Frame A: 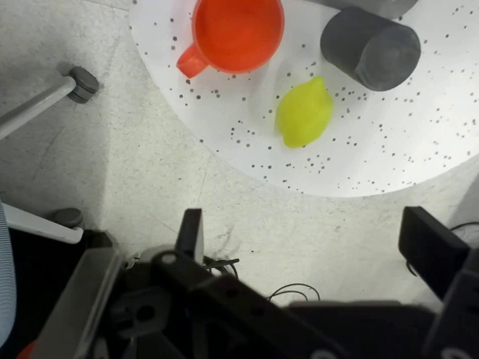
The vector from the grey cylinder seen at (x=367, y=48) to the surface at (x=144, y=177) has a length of 74.0 cm.
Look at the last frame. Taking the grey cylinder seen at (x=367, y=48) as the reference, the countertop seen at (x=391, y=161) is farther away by 12.6 cm.
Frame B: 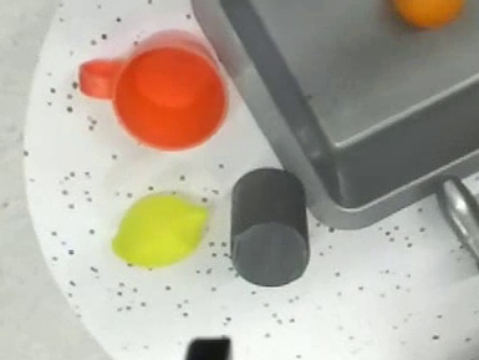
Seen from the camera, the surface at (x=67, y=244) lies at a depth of 55.3 cm.
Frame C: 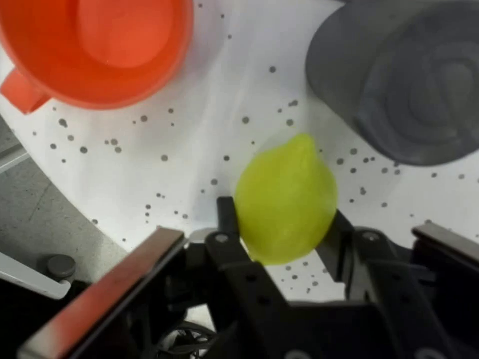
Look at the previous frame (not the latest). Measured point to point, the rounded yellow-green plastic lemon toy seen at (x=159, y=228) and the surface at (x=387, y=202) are 13.1 cm apart.
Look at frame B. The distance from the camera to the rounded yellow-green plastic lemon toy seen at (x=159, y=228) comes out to 52.9 cm.
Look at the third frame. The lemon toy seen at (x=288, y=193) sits 13.5 cm from the camera.
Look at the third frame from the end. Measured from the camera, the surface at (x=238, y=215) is 101.4 cm away.
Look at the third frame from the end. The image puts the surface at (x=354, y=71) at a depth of 23.3 cm.
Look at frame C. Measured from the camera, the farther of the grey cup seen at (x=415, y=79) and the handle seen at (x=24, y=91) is the handle.
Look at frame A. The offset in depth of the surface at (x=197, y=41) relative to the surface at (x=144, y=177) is -66.8 cm.
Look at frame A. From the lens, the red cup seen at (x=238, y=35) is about 23.8 cm away.
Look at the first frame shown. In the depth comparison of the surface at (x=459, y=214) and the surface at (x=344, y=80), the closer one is the surface at (x=344, y=80).
